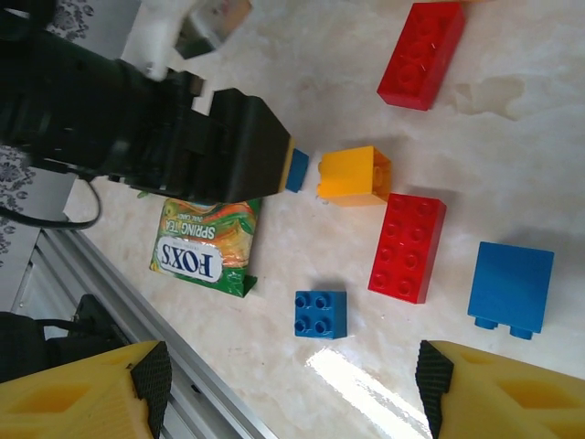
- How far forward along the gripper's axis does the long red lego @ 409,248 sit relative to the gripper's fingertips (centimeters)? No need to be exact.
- approx. 12 cm
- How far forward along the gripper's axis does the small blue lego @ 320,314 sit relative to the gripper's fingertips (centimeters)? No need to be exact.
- approx. 12 cm
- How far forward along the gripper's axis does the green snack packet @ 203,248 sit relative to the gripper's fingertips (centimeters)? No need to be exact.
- approx. 20 cm
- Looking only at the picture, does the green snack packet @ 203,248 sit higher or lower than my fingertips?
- higher
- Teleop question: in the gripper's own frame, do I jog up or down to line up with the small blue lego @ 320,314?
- down
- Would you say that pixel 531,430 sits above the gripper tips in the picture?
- no
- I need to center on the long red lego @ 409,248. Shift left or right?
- right
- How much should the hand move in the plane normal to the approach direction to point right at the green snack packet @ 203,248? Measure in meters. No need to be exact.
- left by 0.08 m, down by 0.08 m
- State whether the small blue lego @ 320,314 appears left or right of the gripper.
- right
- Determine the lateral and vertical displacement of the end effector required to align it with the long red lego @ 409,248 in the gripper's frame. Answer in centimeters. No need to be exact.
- right by 7 cm, down by 4 cm
